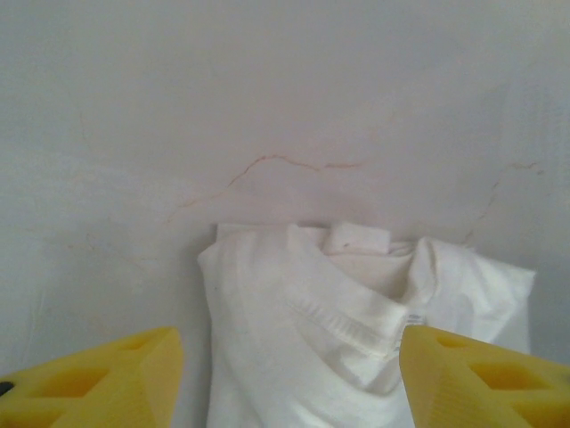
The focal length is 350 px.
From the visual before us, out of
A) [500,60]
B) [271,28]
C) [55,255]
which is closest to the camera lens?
[55,255]

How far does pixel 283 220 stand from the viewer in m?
0.20

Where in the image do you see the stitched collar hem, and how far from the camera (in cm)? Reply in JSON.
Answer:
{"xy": [347, 325], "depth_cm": 17.2}

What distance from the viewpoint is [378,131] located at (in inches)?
9.55

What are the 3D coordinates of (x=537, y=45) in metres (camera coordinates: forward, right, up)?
(0.357, 0.259, 0.172)

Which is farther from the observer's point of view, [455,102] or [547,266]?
[547,266]

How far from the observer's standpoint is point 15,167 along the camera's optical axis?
14.4 cm

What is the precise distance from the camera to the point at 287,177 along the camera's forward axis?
0.20 metres

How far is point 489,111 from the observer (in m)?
0.31

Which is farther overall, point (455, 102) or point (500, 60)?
point (500, 60)

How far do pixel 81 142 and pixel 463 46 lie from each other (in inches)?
11.93

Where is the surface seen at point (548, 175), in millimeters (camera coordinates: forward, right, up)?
(349, 265, 39)

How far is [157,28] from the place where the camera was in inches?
6.93

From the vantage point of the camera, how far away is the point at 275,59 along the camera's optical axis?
0.21 metres

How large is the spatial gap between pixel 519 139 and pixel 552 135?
2.51 inches

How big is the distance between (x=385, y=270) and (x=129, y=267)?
149 mm

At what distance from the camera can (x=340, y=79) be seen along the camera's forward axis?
230 millimetres

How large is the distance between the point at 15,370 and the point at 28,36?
139mm
